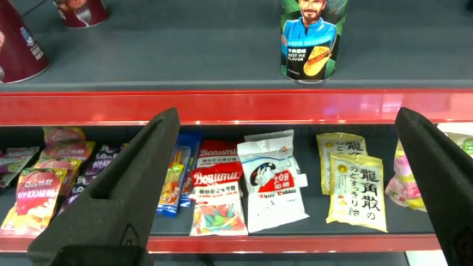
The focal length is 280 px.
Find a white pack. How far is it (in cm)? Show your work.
Pixel: (275, 203)
Opposite edges: (261, 141), (278, 225)
Apparent size = √((278 - 261)² + (225 - 141)²) = 86 px
Physical size ≈ 20.9 cm
Depth = focal length × physical size / apparent size = 280 × 20.9 / 86 = 68.0 cm
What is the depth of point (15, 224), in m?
0.658
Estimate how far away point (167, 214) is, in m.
0.656
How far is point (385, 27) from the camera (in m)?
0.418
